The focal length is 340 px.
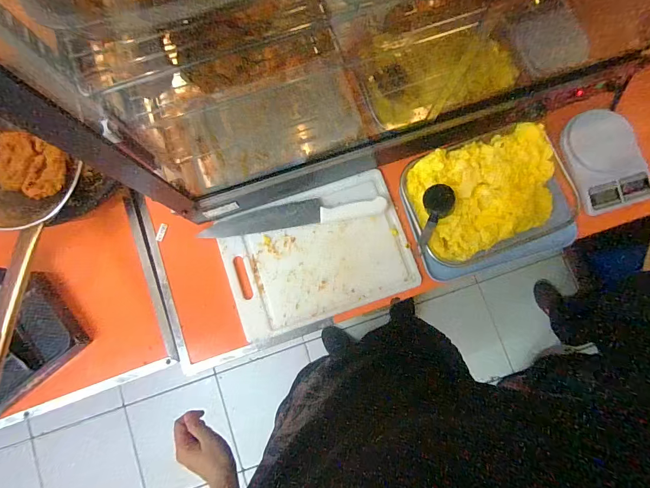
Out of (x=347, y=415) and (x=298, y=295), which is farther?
(x=298, y=295)

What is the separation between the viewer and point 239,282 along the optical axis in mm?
660

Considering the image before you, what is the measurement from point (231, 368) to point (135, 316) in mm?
392

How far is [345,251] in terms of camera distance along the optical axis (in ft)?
2.190

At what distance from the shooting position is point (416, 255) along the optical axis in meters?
0.663

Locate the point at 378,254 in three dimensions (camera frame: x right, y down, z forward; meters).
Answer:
(0.104, 0.020, 0.670)

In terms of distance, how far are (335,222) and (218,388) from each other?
373 mm

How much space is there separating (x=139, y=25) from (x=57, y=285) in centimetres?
59.4

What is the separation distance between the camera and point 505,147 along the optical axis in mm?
635

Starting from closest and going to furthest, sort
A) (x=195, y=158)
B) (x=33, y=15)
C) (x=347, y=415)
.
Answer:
(x=33, y=15) → (x=347, y=415) → (x=195, y=158)

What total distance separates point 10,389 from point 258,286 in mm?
470

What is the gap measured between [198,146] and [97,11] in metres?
0.257

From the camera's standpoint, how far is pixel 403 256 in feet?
2.190

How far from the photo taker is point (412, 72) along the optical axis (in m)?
0.606

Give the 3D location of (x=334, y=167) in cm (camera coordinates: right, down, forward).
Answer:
(1.9, -15.0, 67.1)

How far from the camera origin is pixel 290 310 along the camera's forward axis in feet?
2.120

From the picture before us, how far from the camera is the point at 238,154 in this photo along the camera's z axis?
1.966 feet

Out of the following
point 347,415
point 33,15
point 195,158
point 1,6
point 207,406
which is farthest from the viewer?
point 207,406

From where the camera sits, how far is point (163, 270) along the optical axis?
67.3 centimetres

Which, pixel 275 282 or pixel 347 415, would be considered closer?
pixel 347 415

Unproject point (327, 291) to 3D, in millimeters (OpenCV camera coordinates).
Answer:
(5, 92, 655)

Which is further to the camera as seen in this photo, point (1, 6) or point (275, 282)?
point (275, 282)

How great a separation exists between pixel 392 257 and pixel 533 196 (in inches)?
11.04
